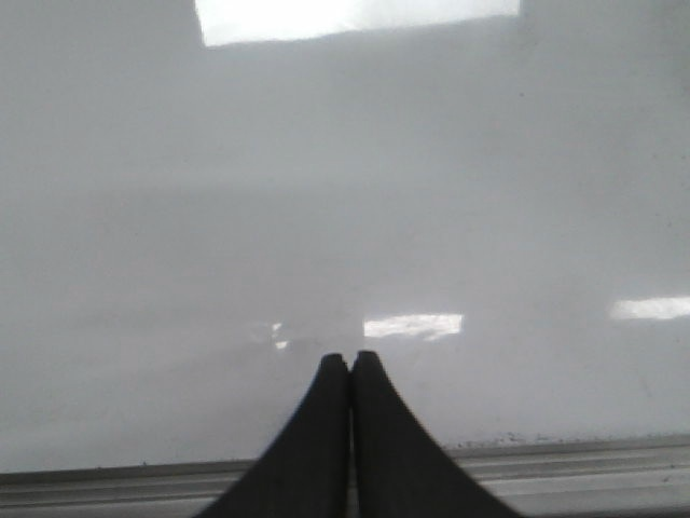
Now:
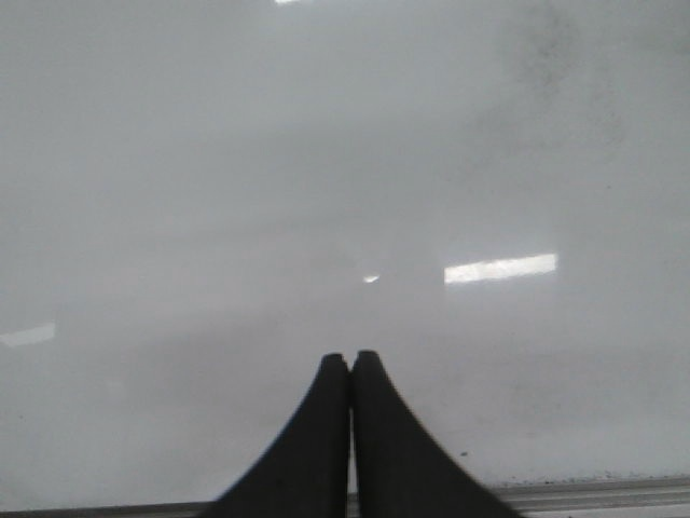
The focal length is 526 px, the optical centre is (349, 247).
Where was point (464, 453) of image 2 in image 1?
hidden
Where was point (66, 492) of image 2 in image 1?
out of view
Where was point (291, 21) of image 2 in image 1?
out of view
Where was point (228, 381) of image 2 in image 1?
[45, 321]
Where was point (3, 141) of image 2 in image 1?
out of view
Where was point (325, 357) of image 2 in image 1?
on the gripper
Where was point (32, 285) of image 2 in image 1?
out of view
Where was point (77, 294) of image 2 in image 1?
out of view
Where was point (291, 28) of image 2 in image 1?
out of view
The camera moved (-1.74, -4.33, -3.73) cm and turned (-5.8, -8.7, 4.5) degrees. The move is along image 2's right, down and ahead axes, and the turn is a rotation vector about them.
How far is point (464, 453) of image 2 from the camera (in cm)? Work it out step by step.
In image 1: hidden, so can't triangulate
Depth by eye: about 20.5 cm
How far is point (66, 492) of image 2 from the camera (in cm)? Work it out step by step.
In image 1: out of view, so can't triangulate
Depth by eye: about 22.3 cm
